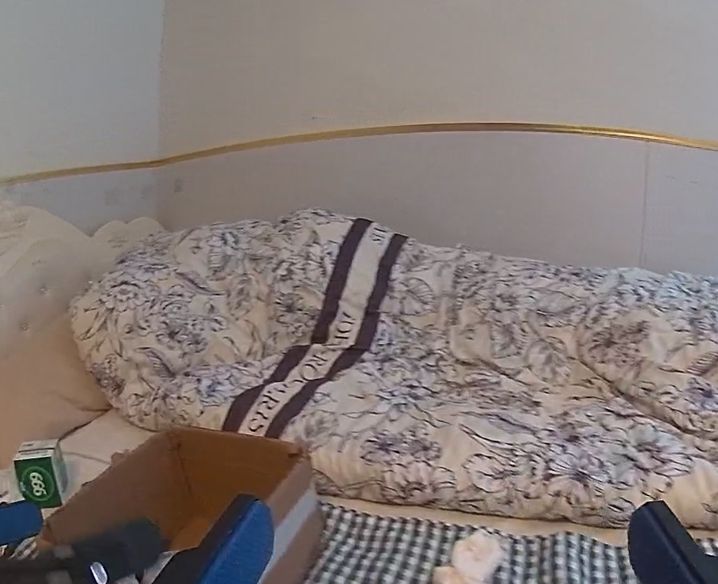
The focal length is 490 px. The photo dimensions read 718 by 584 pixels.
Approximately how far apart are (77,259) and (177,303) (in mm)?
651

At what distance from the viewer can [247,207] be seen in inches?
63.09

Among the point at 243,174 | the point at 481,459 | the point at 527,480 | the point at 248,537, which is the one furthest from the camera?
the point at 243,174

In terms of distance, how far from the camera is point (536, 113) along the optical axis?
117.9cm

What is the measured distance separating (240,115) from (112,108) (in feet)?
1.713

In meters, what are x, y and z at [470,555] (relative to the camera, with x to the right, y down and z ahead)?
(0.113, 0.282, 0.460)

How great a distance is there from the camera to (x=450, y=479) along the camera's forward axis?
0.583 meters

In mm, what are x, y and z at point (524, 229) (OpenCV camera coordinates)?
(431, -173, 1239)

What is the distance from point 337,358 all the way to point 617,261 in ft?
2.554

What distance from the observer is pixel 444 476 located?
0.589m

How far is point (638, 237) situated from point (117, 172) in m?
1.714

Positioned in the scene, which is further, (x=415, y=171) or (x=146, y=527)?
(x=415, y=171)

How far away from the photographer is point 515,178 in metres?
1.227

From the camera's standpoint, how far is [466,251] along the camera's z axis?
1142 millimetres

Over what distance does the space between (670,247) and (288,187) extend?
1.132 metres

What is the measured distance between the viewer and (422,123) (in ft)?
4.325

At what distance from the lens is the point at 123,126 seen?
1.628 meters

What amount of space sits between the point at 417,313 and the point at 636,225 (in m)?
0.632

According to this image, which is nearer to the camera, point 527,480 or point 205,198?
point 527,480

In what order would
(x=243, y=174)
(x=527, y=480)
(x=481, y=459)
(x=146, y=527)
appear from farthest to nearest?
(x=243, y=174)
(x=481, y=459)
(x=527, y=480)
(x=146, y=527)

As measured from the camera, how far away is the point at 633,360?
68.4 cm

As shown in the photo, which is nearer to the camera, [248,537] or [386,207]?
[248,537]

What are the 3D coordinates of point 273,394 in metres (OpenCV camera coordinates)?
(-0.148, 0.170, 0.815)
